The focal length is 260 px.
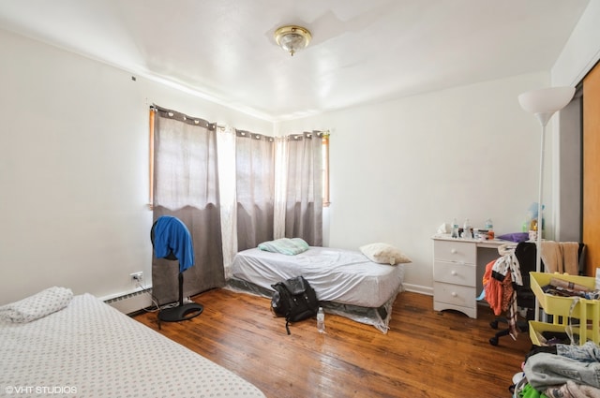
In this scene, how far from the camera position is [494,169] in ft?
9.92

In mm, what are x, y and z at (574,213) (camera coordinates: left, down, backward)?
(-2480, 136, -2375)

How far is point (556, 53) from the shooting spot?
244 centimetres

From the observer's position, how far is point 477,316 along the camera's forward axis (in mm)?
2824

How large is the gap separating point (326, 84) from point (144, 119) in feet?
6.99

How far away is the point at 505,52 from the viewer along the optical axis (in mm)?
2439

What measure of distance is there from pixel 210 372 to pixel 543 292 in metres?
1.74

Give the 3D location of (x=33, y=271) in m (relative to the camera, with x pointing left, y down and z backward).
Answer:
(2.26, 0.61, -2.22)

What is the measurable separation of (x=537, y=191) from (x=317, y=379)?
2946 mm

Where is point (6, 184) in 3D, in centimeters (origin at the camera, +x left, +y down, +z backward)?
(234, -12, -209)

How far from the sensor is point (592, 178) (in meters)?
1.87

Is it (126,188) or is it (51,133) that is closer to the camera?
(51,133)

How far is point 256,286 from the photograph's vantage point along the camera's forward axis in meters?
3.51

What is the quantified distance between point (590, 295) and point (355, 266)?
1863mm

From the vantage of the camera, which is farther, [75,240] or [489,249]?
[489,249]

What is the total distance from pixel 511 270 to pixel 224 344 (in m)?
2.55

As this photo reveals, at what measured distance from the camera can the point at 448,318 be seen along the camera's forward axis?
109 inches

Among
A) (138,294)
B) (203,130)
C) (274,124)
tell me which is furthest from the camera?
(274,124)

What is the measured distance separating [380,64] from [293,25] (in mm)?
1049

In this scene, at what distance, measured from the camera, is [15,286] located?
6.98ft

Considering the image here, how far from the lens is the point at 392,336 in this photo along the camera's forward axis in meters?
2.44

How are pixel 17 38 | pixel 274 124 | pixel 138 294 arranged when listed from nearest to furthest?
pixel 17 38 < pixel 138 294 < pixel 274 124

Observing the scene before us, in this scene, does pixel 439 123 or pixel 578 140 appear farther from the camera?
pixel 439 123
